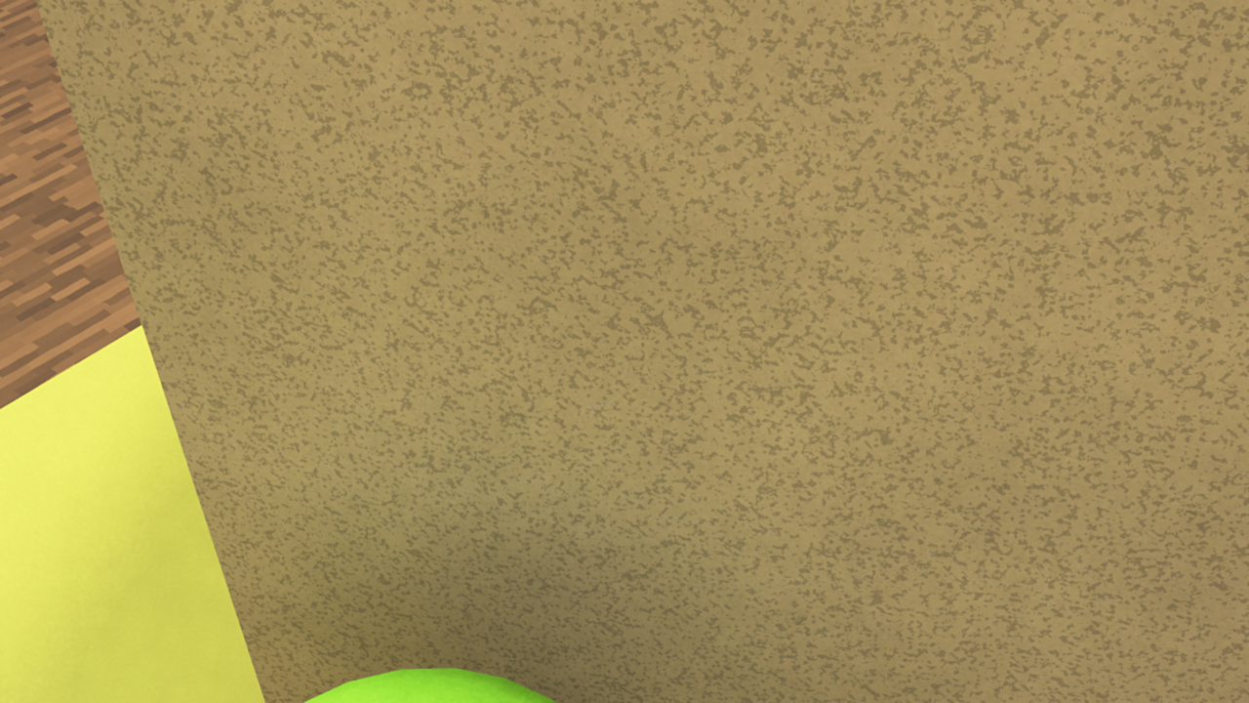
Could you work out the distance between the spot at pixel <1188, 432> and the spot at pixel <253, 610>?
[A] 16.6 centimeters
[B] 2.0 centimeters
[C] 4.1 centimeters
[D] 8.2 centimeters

[A] 16.6 centimeters

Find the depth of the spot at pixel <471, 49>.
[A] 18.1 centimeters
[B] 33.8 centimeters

[A] 18.1 centimeters

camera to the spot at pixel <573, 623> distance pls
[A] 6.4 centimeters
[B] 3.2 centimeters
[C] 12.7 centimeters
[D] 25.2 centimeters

[D] 25.2 centimeters

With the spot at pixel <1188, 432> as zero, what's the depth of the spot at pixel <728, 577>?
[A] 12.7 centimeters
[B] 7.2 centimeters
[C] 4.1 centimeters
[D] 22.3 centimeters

[C] 4.1 centimeters

